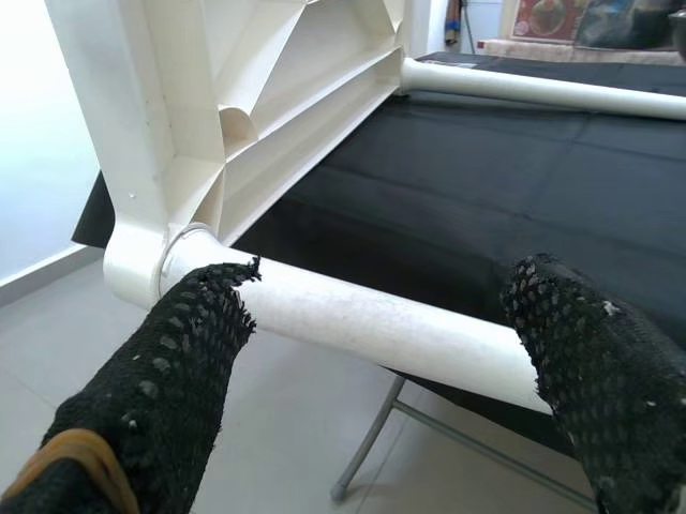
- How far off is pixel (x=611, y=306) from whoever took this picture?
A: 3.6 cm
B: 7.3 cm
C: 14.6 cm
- B
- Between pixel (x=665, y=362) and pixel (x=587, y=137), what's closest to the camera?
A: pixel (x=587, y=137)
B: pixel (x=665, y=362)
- B
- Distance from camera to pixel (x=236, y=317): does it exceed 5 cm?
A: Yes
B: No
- A
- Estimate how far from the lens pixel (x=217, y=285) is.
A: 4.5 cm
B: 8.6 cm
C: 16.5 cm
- B
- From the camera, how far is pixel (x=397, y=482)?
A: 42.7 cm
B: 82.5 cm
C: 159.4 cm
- B
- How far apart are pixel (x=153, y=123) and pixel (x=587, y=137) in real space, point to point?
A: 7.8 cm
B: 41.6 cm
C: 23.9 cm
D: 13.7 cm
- B
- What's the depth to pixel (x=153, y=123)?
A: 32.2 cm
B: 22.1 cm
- B
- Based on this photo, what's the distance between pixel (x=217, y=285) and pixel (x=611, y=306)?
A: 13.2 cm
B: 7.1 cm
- B
